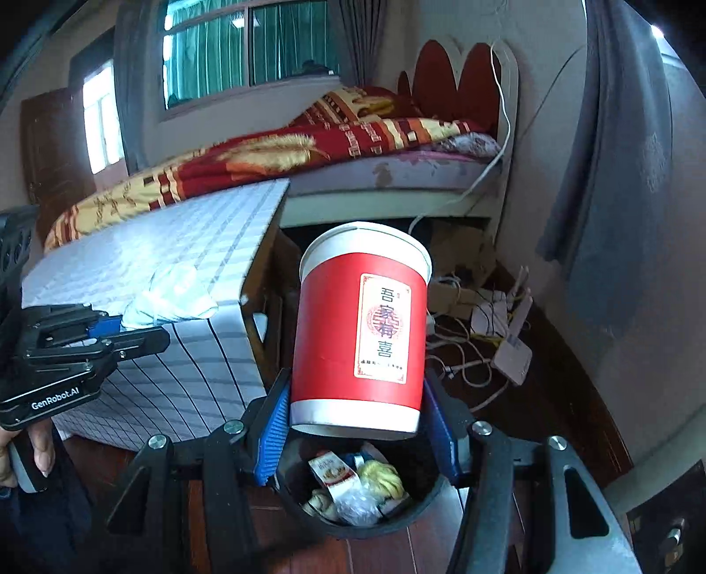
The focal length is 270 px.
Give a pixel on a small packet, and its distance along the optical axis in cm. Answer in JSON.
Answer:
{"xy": [332, 472], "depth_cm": 37.8}

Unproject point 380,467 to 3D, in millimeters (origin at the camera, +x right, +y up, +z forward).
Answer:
(39, -267, 384)

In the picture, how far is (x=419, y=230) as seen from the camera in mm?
983

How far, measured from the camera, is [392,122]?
702 millimetres

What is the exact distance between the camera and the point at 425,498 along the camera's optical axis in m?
0.26

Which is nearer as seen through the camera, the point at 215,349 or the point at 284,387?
the point at 284,387

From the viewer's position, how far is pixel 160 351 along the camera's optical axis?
148 mm

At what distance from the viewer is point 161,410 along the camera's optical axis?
1.123ft

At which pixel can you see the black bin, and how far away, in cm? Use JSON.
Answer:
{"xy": [433, 490], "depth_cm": 26.5}

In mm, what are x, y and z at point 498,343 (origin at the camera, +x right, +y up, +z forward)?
(408, -113, 698)

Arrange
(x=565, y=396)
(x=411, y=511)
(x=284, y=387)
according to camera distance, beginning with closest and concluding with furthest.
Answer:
(x=284, y=387) → (x=411, y=511) → (x=565, y=396)

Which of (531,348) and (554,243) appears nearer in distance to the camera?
(554,243)

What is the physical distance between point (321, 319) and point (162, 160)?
102.67 inches

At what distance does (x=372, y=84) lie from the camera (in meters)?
1.59

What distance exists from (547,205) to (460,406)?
85.0 centimetres

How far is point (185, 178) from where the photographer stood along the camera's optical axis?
628 millimetres

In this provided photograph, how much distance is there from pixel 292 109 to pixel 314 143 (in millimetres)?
1519

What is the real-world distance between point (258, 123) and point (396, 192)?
167.3cm

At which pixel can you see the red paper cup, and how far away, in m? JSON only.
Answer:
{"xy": [360, 326], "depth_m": 0.094}

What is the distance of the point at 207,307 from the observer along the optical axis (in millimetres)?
166
